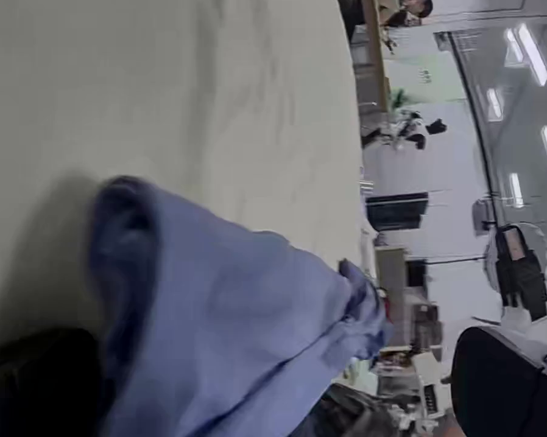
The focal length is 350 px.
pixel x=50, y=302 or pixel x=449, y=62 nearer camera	pixel x=50, y=302
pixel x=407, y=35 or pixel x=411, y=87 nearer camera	pixel x=411, y=87
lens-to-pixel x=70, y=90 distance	93 mm
